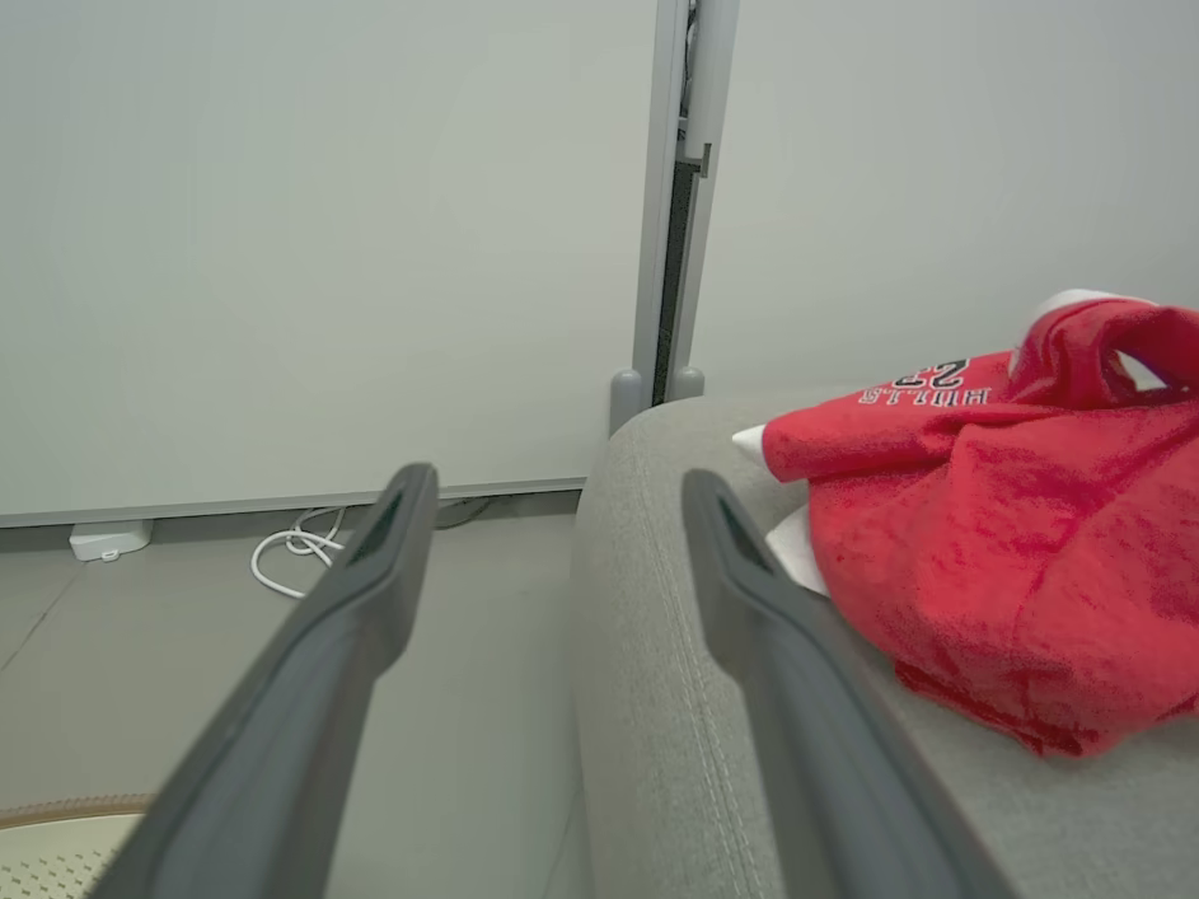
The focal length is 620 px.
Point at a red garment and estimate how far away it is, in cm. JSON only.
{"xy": [1086, 532], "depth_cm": 20.7}
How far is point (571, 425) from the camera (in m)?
0.810
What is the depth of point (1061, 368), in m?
0.247
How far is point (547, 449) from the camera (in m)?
0.827
